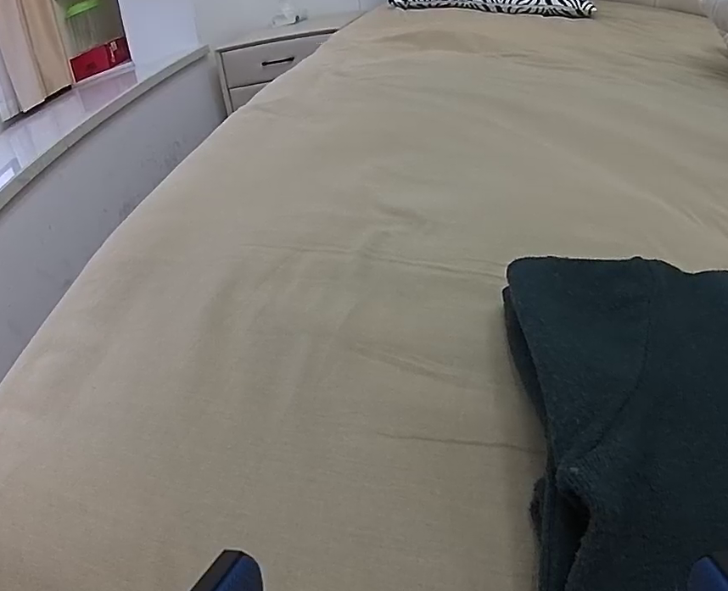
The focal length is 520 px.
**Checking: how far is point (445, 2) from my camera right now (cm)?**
134 centimeters.

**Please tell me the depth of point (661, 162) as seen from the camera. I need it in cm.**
42 centimeters.

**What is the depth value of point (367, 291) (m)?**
Depth: 0.30 meters.

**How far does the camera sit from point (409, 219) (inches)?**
I'd say 14 inches.

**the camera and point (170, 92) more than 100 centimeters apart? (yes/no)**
yes

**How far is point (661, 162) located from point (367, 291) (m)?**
About 0.32 meters, straight-line.

